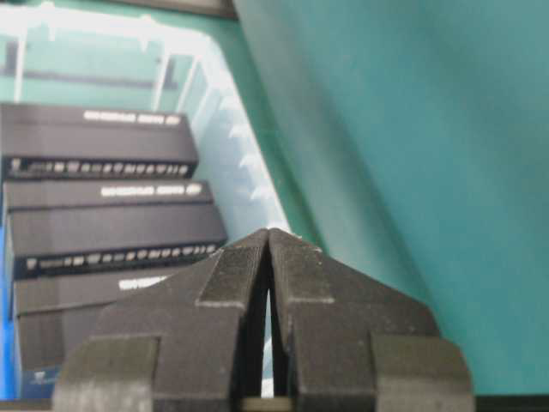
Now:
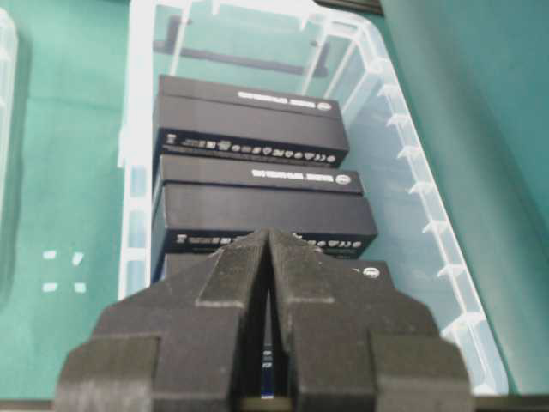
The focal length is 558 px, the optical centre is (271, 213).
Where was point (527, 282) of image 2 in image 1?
[378, 265]
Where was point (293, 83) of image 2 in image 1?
[144, 97]
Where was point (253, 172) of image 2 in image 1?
[102, 191]
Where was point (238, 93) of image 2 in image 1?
[85, 115]
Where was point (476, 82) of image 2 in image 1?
[324, 84]
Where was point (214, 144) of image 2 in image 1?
[63, 166]
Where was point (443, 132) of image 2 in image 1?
[299, 132]
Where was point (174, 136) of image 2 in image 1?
[19, 162]
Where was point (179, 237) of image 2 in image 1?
[29, 263]
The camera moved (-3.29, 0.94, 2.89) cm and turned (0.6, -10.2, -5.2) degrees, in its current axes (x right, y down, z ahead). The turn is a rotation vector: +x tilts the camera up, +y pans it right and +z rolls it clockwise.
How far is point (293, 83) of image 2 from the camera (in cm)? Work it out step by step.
Match in image 1: (144, 97)
Lens distortion: small
With the camera's turn undone = (144, 97) rotated by (-0.6, 10.2, 5.2) degrees = (256, 99)
Disparity in x = 256 - 293 = -37 px
Pixels from centre = 256 - 271 = -15 px
Depth = (focal length × move right - pixels from centre × move ahead) / disparity = (558 × (-3.29) - (-15) × 2.89) / (-37) = (-1835.82 - (-43.35)) / (-37) = -1792.47 / (-37) = 48.4 cm
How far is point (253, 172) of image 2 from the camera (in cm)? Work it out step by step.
Match in image 1: (102, 191)
Lens distortion: small
With the camera's turn undone = (102, 191) rotated by (-0.6, 10.2, 5.2) degrees = (208, 187)
Disparity in x = 208 - 253 = -45 px
Pixels from centre = 208 - 271 = -63 px
Depth = (focal length × move right - pixels from centre × move ahead) / disparity = (558 × (-3.29) - (-63) × 2.89) / (-45) = (-1835.82 - (-182.07)) / (-45) = -1653.75 / (-45) = 36.8 cm
